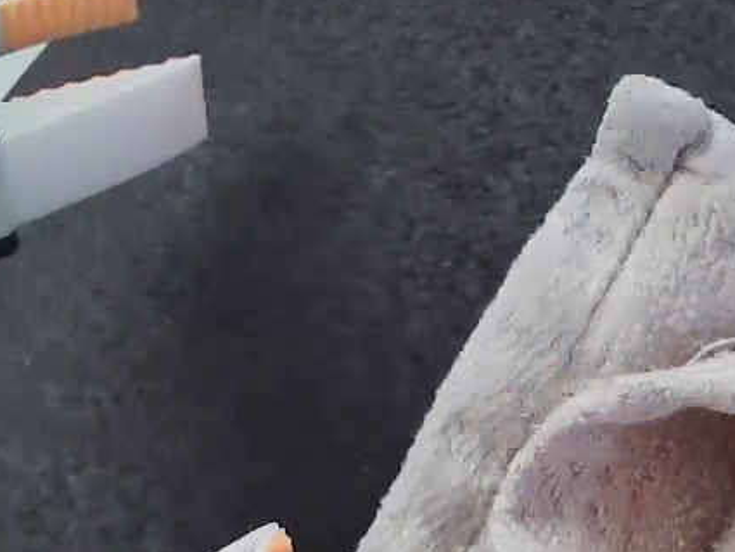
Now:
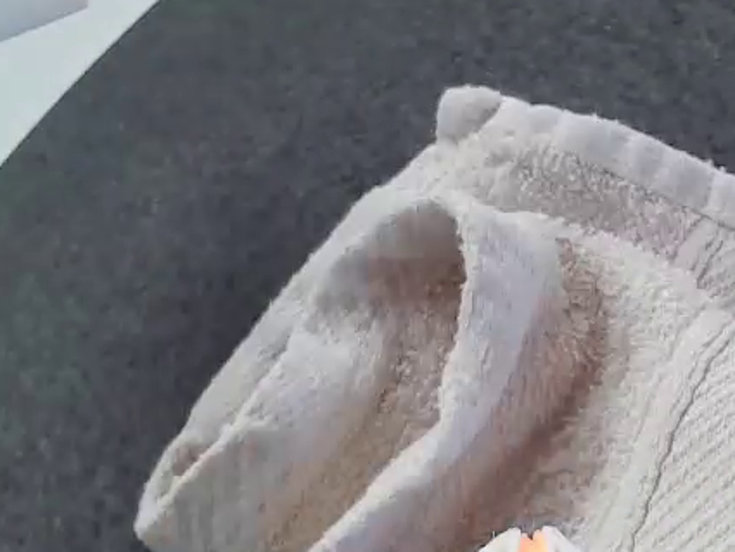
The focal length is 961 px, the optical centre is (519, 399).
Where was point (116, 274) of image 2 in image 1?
[146, 274]
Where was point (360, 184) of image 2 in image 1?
[463, 189]
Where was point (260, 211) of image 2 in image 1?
[330, 212]
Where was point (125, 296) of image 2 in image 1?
[159, 305]
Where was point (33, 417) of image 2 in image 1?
[53, 447]
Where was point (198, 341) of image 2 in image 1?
[258, 377]
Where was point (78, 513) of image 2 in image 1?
out of view
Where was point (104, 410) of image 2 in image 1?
[142, 452]
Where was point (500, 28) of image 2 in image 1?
out of view
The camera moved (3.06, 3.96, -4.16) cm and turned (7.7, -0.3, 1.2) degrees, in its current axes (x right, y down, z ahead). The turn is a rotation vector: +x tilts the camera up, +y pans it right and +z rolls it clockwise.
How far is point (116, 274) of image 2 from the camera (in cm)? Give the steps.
In image 1: (146, 274)
Lens distortion: too large to triangulate
Depth ≈ 27.2 cm
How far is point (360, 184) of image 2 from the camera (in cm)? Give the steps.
In image 1: (463, 189)
Lens distortion: too large to triangulate
Depth ≈ 24.5 cm
